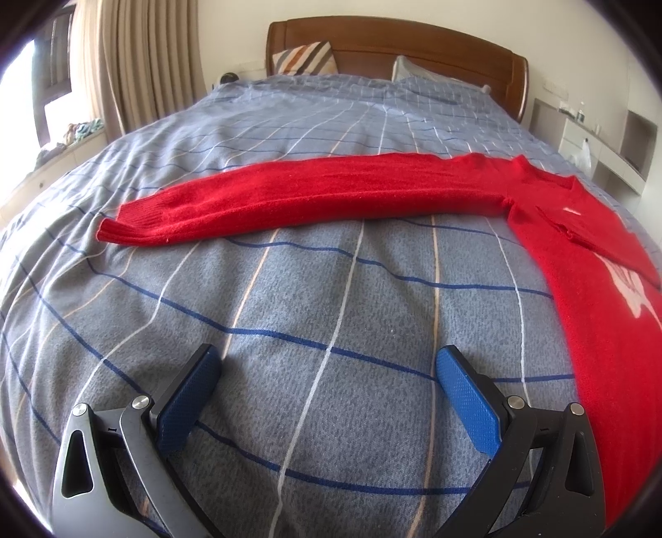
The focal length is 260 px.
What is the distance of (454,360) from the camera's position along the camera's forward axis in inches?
3.29

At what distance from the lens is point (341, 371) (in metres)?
0.09

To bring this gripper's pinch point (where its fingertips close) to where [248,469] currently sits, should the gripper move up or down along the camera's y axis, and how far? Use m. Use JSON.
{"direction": "down", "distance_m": 0.030}

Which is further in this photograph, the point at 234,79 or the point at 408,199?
the point at 234,79

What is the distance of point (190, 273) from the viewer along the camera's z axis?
0.12 meters

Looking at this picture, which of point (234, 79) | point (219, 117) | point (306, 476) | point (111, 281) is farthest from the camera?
point (234, 79)

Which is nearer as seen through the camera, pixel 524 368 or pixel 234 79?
pixel 524 368

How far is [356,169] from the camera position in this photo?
0.21 meters

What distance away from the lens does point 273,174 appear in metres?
0.20

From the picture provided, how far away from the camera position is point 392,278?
124mm

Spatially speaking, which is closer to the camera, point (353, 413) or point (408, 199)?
point (353, 413)

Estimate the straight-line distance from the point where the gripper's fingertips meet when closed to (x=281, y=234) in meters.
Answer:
0.07

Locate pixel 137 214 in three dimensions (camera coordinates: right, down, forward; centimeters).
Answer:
(-15.4, -4.9, 16.2)

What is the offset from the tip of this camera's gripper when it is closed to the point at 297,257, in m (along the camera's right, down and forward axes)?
(-0.015, -0.044, 0.001)

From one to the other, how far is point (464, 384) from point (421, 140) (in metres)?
0.38

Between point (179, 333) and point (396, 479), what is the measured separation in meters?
0.10

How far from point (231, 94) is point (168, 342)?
3.468 ft

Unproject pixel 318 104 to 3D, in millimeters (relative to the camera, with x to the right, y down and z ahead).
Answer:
(-24, -463, 586)

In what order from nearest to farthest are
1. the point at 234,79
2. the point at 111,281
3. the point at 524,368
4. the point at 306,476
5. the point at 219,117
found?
1. the point at 306,476
2. the point at 524,368
3. the point at 111,281
4. the point at 219,117
5. the point at 234,79

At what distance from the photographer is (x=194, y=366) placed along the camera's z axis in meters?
0.08

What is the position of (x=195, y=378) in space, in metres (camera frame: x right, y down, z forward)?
(-0.046, 0.036, 0.076)

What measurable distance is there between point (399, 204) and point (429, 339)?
3.73 inches

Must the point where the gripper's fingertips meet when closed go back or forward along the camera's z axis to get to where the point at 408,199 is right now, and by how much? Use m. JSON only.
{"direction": "forward", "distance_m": 0.029}

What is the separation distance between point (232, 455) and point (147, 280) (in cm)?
10.7

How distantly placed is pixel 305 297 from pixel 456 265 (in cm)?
8.6

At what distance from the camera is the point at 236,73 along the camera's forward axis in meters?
1.49

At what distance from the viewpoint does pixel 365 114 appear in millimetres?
488
